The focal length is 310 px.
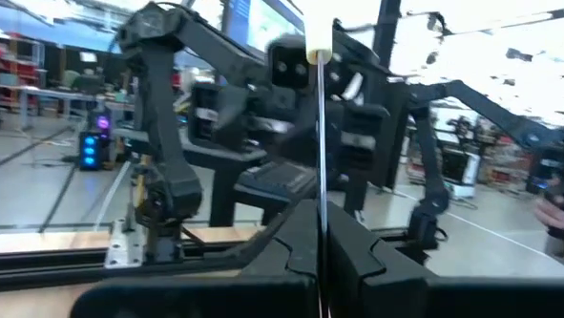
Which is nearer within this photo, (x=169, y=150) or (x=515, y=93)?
(x=169, y=150)

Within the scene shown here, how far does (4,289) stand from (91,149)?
11.938ft

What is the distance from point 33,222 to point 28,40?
2925mm

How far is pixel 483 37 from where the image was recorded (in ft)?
13.133

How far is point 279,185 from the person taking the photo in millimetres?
792

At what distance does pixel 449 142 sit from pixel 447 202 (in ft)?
14.321

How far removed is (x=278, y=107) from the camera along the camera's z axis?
286 millimetres

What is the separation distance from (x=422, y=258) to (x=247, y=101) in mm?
637

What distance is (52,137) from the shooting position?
169.14 inches

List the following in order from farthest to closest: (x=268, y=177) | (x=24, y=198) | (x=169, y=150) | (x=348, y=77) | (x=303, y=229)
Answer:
(x=24, y=198), (x=268, y=177), (x=169, y=150), (x=348, y=77), (x=303, y=229)

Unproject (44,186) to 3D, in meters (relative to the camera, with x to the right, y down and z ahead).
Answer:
(-2.264, 0.264, 2.973)

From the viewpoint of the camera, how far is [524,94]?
397.6 cm

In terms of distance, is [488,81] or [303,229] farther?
[488,81]

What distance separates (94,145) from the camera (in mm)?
3550

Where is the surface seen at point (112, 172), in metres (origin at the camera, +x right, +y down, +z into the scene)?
(-2.039, 0.161, 3.743)

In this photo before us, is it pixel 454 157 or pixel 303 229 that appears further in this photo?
pixel 454 157

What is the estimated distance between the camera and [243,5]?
2.667 ft

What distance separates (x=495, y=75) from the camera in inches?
160.69

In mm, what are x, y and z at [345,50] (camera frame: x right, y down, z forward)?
(68, -116, 328)

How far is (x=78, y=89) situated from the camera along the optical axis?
4.191 m

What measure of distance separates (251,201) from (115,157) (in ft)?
11.440

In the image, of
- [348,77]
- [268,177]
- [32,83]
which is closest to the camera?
[348,77]

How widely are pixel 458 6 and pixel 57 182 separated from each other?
519.1 cm
